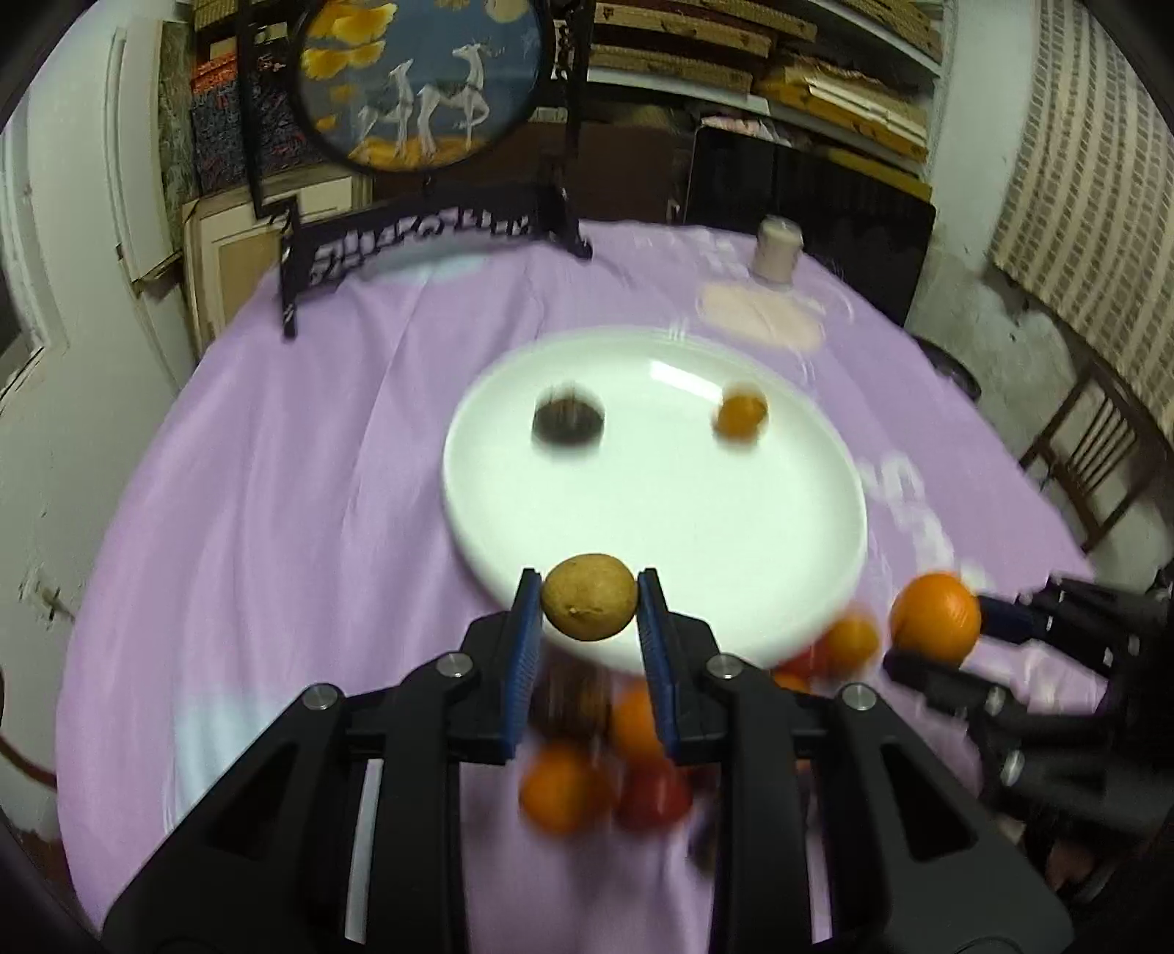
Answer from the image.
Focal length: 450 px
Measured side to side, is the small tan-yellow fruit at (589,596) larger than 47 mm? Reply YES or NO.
NO
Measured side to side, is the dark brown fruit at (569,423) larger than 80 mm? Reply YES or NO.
NO
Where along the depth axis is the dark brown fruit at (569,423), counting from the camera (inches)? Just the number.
10.8
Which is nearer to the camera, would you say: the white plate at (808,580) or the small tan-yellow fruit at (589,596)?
small tan-yellow fruit
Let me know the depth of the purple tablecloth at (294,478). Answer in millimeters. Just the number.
254
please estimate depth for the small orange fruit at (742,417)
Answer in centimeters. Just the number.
29.1
